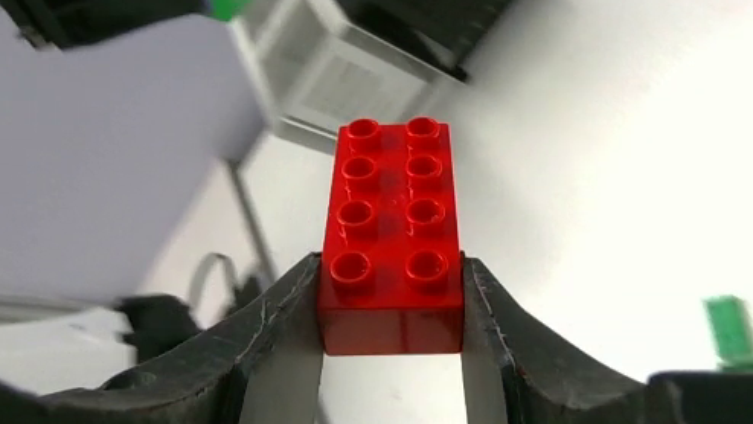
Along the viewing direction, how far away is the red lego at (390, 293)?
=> 0.129 meters.
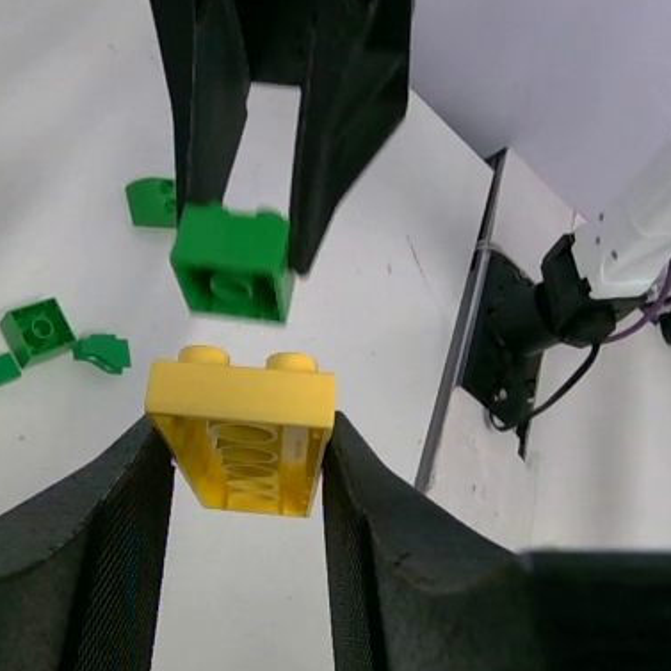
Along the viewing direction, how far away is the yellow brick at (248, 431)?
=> 0.126 meters.
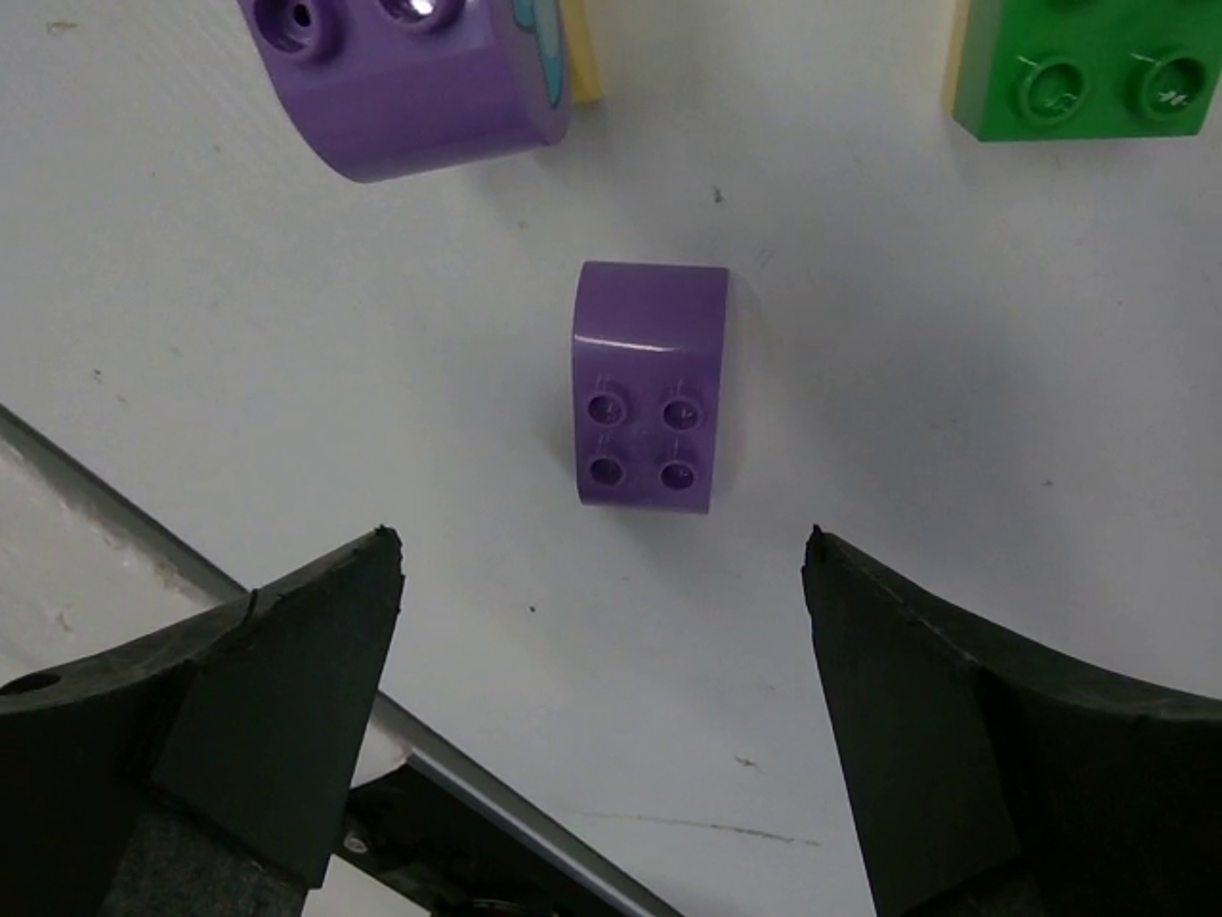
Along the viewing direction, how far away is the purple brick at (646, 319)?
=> 0.155 meters.
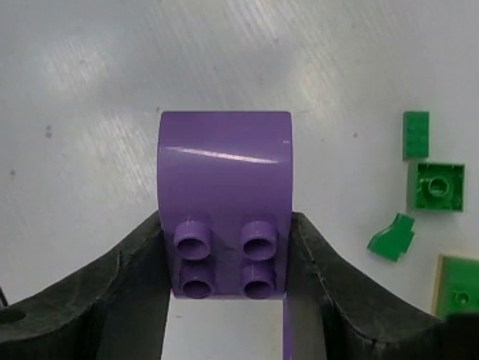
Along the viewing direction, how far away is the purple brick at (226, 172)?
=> 0.117 meters.
